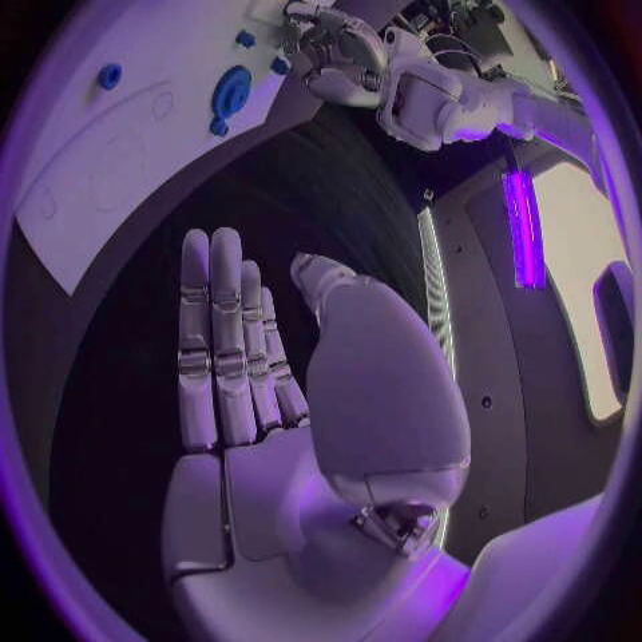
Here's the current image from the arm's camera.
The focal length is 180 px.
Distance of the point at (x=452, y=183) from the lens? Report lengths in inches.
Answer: From the viewpoint of this photo, the point at (x=452, y=183) is 72.0 in away.
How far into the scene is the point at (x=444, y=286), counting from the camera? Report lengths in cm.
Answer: From where the picture was taken, the point at (x=444, y=286) is about 147.6 cm away.
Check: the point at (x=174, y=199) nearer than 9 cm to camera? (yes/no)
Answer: no
